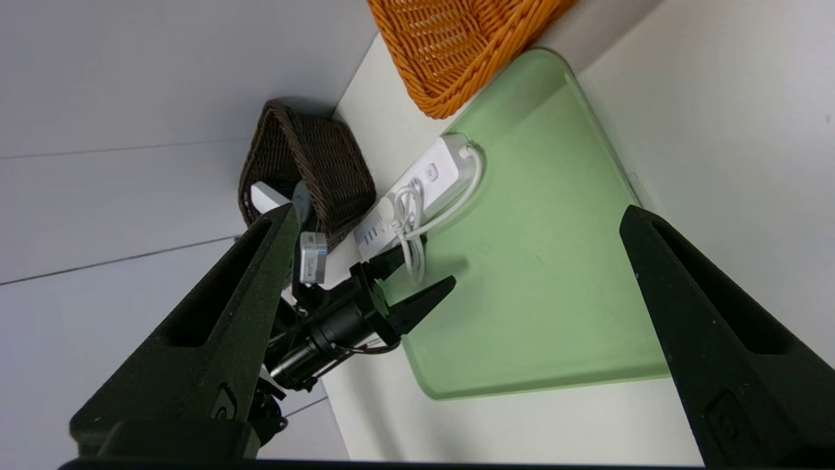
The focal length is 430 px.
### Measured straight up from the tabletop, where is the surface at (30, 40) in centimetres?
31.9 cm

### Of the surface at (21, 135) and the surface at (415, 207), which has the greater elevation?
the surface at (21, 135)

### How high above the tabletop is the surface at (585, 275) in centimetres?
0.0 cm

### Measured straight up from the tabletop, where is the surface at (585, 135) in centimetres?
0.0 cm

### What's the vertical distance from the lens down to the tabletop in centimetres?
30.2 cm

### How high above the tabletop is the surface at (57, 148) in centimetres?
32.7 cm

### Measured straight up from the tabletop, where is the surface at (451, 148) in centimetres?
2.7 cm

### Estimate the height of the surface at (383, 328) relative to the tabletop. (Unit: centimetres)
10.6 cm

